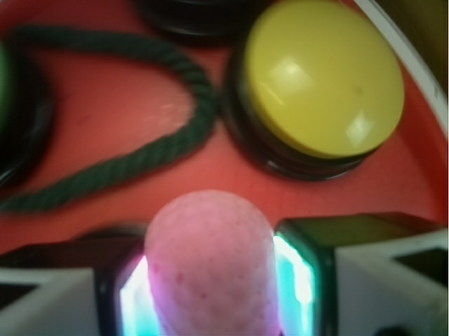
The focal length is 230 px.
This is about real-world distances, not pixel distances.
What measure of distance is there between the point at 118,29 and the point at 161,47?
3.2cm

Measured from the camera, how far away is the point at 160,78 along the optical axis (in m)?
0.135

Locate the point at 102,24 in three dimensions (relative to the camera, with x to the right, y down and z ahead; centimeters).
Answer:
(-6.7, -8.9, 13.3)

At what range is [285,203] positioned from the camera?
13.2 cm

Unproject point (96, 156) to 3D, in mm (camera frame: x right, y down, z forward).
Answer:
(-65, -8, 128)

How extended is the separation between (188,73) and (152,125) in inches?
1.46

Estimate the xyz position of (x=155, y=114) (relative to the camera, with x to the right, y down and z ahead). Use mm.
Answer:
(-33, -33, 133)

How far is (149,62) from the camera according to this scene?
0.135 meters

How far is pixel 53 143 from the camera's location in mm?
126

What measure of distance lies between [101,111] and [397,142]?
0.184 m

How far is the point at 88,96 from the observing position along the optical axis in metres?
0.131

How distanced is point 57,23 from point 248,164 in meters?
0.145

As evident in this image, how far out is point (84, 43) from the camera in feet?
0.432

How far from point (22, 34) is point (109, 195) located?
4.55 inches

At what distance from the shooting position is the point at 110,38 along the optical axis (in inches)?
5.18

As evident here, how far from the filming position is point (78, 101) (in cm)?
13.0

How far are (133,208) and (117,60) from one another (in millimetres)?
89

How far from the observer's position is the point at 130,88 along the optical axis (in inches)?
5.26
